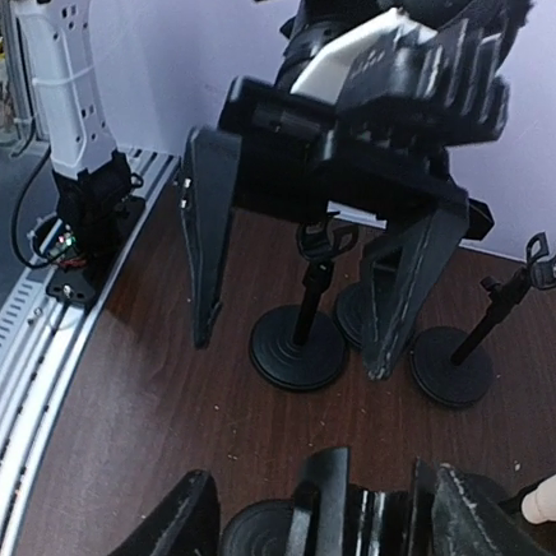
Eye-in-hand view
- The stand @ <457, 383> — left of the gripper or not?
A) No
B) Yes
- A)
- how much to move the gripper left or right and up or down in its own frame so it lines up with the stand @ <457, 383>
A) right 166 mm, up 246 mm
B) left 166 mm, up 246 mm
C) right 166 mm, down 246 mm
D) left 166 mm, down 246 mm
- C)
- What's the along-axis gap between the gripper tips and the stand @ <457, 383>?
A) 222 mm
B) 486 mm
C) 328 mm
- C)
